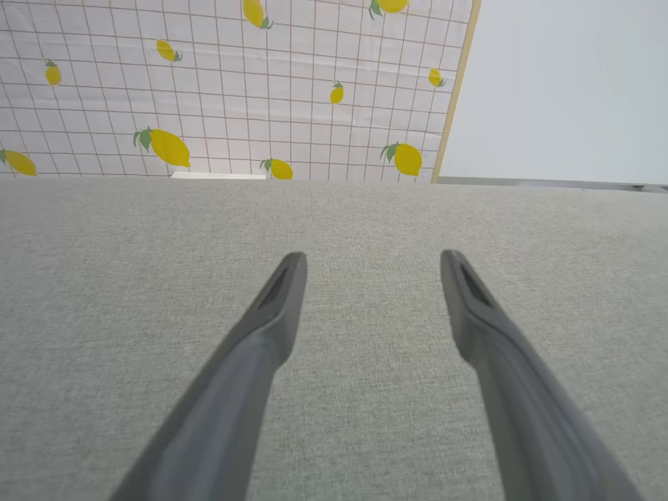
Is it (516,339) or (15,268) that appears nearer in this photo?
(516,339)

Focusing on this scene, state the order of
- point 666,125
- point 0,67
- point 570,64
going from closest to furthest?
point 0,67, point 570,64, point 666,125

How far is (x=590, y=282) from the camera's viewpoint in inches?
9.75

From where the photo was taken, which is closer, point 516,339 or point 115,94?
point 516,339

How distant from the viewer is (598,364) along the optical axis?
18.9 cm

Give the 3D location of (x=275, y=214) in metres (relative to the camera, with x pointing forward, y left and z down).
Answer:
(0.302, 0.051, -0.032)

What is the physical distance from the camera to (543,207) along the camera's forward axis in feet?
1.195

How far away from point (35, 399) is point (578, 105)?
137.5 cm

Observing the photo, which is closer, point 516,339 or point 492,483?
point 516,339

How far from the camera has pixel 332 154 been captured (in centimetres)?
86.2

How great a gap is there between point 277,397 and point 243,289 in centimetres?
7.9

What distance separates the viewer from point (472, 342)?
7.9cm

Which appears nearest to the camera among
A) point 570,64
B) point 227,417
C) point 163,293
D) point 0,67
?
point 227,417

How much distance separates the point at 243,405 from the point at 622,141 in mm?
1548

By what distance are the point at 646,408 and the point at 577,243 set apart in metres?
0.166

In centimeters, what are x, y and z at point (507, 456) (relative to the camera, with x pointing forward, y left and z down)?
(6.0, -3.2, 3.8)

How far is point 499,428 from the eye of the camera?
6.4 centimetres

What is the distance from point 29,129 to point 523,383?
3.375 feet

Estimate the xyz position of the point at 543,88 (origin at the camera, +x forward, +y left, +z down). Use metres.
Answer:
(0.967, -0.647, -0.500)

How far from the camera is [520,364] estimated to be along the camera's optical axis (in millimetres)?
65

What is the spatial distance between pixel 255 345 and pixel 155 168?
2.922 feet

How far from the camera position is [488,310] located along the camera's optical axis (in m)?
0.079

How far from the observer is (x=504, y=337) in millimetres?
72
